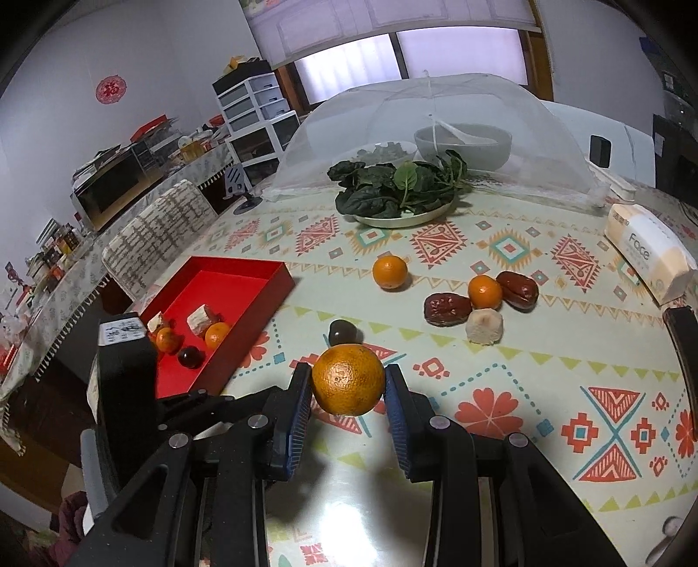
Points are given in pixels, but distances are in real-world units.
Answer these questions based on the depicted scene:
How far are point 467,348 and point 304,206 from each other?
1.333 feet

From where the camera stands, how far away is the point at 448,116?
1.339 ft

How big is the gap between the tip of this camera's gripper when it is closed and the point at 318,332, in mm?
142

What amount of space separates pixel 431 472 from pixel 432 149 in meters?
0.43

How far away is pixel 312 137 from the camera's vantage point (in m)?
0.50

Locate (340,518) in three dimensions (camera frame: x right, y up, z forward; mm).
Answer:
(-3, -153, 143)

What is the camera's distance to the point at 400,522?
0.431 feet

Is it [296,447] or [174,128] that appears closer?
[296,447]

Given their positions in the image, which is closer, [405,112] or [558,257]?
[558,257]

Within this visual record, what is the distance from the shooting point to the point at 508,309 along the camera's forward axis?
0.22 meters

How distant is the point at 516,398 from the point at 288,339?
0.22 metres

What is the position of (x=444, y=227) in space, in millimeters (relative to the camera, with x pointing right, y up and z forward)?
(133, 98, 331)

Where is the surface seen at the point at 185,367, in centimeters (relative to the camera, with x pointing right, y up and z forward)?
(-18.8, -7.8, 26.9)

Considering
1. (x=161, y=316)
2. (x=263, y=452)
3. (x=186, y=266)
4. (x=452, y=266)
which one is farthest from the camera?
(x=186, y=266)

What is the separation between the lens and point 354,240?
362 mm

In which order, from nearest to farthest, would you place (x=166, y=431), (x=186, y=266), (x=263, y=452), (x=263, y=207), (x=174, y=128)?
(x=263, y=452)
(x=166, y=431)
(x=186, y=266)
(x=263, y=207)
(x=174, y=128)

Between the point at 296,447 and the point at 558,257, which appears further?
the point at 558,257

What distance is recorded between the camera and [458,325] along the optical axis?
8.95 inches

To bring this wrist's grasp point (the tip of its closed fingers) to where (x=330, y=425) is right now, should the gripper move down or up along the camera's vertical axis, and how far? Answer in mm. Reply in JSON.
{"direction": "down", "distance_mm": 63}

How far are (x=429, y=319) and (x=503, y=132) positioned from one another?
1.261 feet

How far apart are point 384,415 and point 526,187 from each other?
1.300ft

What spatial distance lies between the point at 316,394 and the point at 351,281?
20.8 centimetres

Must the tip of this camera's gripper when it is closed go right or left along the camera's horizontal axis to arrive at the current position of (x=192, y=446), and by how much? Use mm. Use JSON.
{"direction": "left", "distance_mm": 47}

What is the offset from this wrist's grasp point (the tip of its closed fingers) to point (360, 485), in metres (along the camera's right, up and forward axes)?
(0.011, -0.095, 0.029)

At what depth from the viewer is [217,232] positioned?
548 mm

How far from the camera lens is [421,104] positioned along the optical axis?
412 millimetres

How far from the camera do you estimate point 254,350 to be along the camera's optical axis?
10.82 inches
